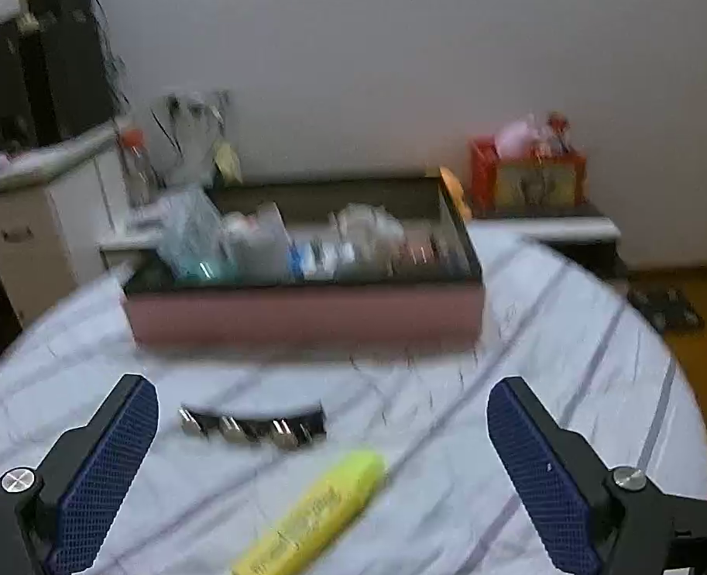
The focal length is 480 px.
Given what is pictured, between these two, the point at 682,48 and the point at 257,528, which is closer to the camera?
the point at 257,528

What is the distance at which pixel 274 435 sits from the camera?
0.278 metres

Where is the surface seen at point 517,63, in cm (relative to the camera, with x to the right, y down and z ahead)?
(52.3, -68.4, 130.7)

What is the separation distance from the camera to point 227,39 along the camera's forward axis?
1.286m

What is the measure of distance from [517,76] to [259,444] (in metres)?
1.414

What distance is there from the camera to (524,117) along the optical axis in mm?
1395

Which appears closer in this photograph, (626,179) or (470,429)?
(470,429)

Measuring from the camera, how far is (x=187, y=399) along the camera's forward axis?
31.4 centimetres

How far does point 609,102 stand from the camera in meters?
1.350

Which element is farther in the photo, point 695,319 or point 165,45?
point 695,319

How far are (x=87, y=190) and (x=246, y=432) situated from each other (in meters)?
1.168

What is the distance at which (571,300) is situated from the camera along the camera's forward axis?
38.5 cm

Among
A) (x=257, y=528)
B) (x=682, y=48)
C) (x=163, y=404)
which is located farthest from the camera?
(x=682, y=48)

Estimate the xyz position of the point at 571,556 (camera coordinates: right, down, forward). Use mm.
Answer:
(41, 50, 71)

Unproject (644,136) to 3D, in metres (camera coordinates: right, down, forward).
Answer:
(1.038, -0.509, 1.397)

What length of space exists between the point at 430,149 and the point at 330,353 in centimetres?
123.6

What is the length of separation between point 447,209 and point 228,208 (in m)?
0.255

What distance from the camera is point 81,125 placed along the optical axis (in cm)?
118.0

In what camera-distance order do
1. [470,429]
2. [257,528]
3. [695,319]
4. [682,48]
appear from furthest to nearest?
[695,319] > [682,48] > [470,429] > [257,528]

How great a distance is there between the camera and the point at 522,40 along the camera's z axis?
127.0cm

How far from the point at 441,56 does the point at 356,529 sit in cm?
138.6

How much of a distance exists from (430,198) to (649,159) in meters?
1.380

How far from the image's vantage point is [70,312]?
41.1cm
